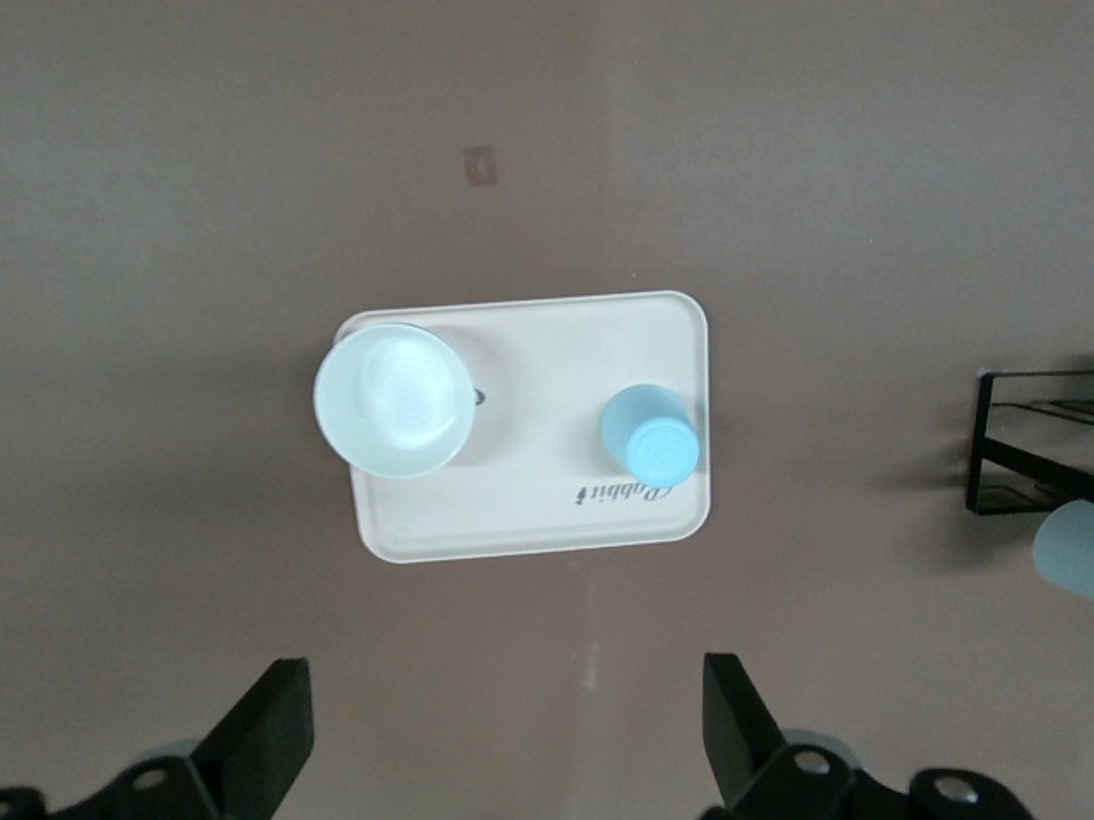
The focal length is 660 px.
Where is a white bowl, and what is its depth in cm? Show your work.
Position in the image: (394, 385)
Edges: (315, 400), (474, 400)
Size in the image = 474 - 315 = 159 px
Physical size ≈ 12.0 cm
Distance = focal length * physical size / size in the image = 660 * 12.0 / 159 = 49.8 cm
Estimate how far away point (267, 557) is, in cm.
58.0
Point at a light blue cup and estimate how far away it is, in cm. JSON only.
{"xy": [646, 434], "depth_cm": 48.5}
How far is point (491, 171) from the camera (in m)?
0.515
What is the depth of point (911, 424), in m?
0.584
